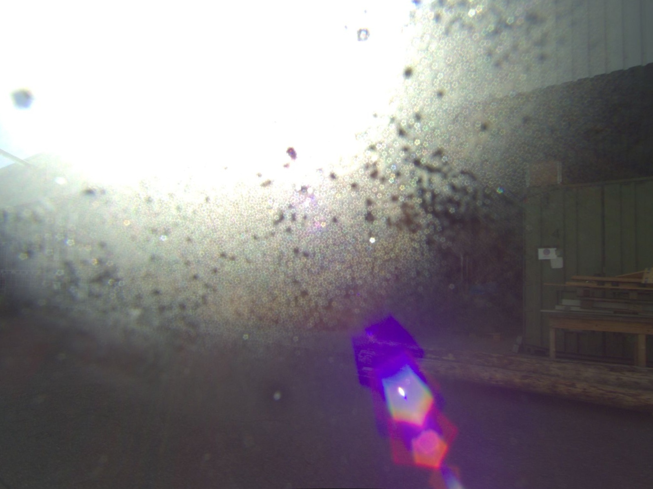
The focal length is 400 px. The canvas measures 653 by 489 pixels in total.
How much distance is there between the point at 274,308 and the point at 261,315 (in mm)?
446

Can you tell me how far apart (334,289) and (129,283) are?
9144 millimetres

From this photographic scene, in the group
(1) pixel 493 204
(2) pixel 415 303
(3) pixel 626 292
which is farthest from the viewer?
(1) pixel 493 204

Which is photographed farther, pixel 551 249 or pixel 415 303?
pixel 415 303

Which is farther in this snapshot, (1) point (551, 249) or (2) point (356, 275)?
(2) point (356, 275)

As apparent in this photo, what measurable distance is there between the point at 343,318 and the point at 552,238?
4.99 meters

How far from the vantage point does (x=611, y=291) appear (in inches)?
210

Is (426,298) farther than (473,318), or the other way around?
(426,298)

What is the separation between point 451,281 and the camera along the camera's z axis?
11.0 metres

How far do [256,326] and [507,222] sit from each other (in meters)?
14.1

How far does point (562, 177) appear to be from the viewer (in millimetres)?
7259

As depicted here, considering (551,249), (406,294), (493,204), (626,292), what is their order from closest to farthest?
(626,292), (551,249), (406,294), (493,204)

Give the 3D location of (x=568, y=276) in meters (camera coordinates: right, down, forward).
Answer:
(4.15, 0.52, 6.75)

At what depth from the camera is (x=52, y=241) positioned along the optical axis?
1508cm

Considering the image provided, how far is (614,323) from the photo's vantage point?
17.0 ft

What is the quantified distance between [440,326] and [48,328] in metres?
9.70

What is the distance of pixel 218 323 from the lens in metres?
10.7

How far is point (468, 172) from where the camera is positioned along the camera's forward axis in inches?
543

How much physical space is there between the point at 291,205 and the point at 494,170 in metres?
10.2

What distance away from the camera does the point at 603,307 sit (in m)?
5.27

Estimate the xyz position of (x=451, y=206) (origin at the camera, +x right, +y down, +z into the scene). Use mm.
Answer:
(5403, -1565, 17210)

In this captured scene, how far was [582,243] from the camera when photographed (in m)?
6.68

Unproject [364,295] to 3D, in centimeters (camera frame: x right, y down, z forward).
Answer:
(83, 108, 873)
